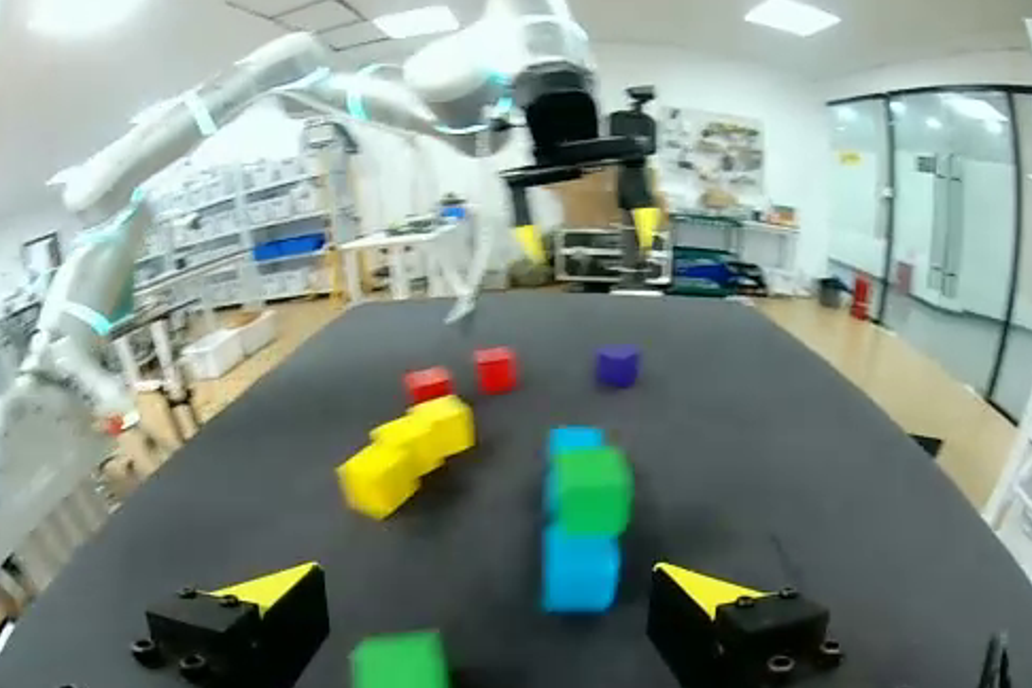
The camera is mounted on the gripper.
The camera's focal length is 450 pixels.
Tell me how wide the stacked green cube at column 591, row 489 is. It's about 0.034m across.
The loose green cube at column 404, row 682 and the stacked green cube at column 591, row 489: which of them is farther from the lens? The stacked green cube is farther.
